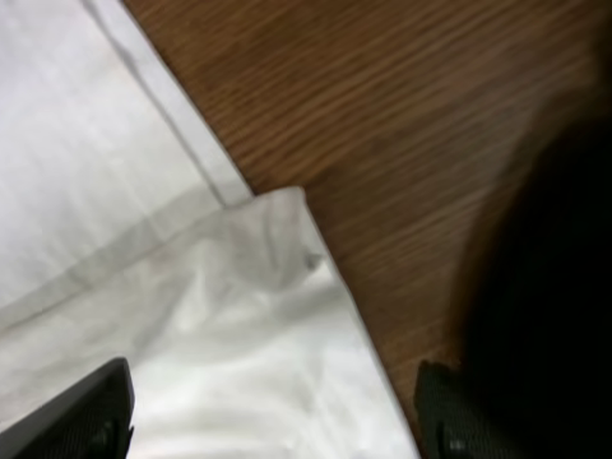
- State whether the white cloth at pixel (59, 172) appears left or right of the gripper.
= left
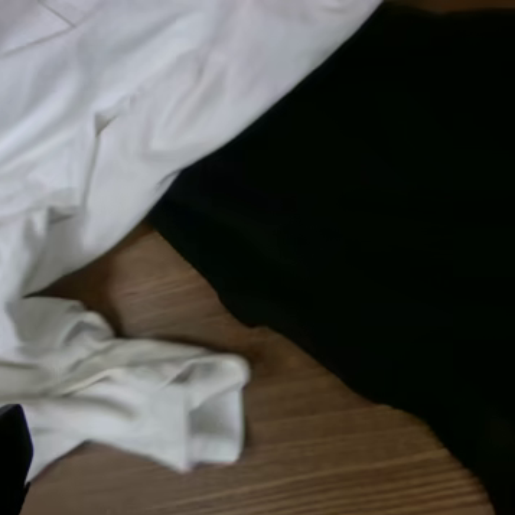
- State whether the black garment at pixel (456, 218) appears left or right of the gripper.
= right
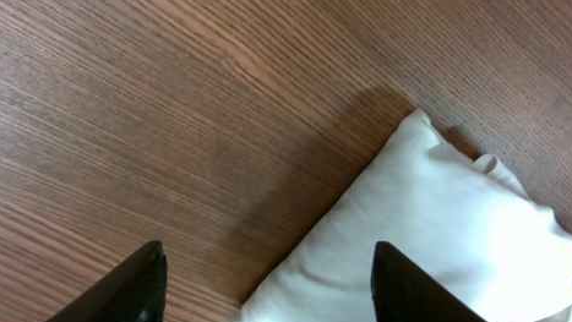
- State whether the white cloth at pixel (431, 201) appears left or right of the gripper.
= right
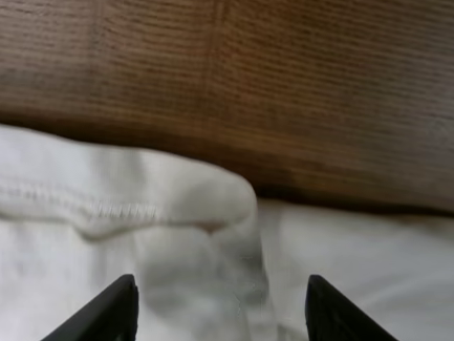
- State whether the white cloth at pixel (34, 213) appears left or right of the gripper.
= left
